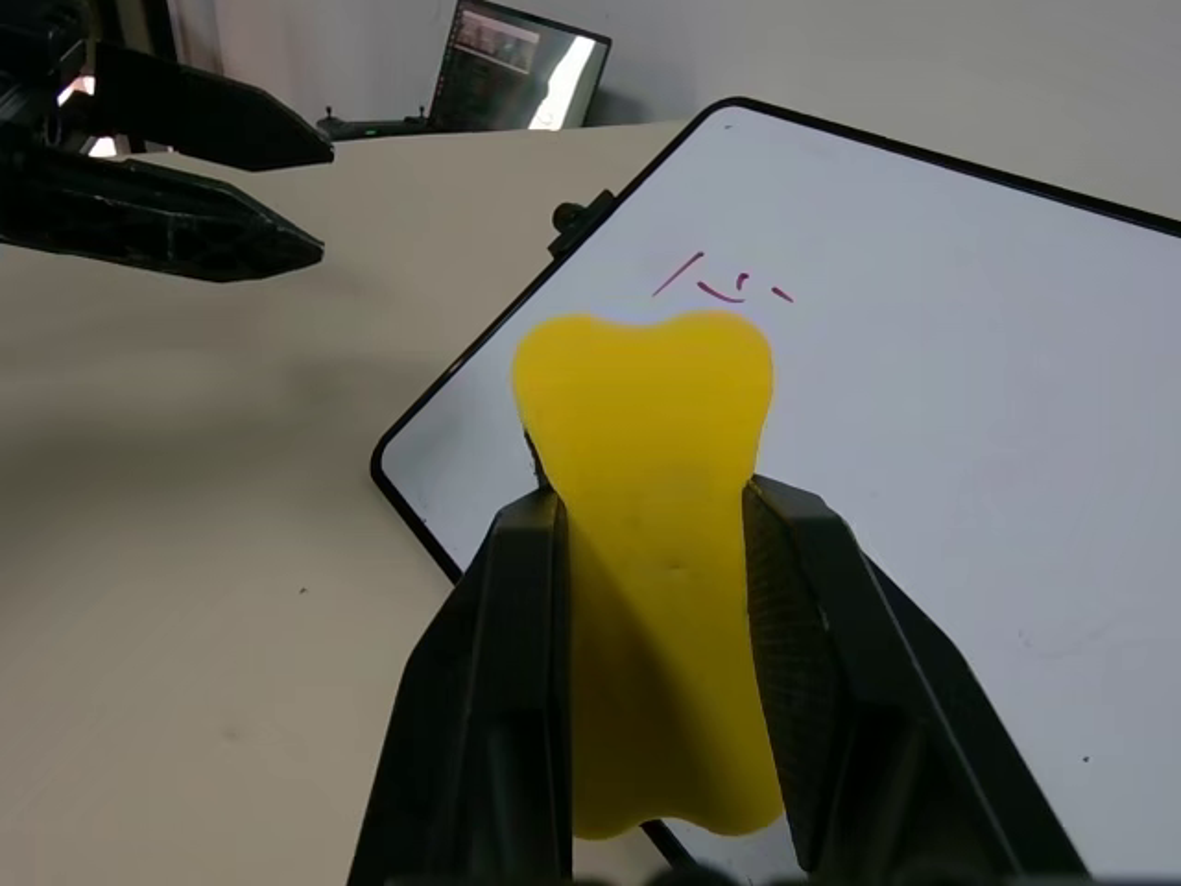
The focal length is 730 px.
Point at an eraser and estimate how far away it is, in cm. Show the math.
Pixel: (646, 556)
Endpoints: (640, 326), (653, 818)
Apparent size = sqrt((653 - 640)**2 + (818 - 326)**2) = 492 px
Actual size ~ 6.3 cm
Depth = focal length * actual size / apparent size = 730 * 6.3 / 492 = 9.3 cm
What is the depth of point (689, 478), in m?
0.10
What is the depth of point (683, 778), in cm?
8.7
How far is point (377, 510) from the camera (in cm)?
24.7
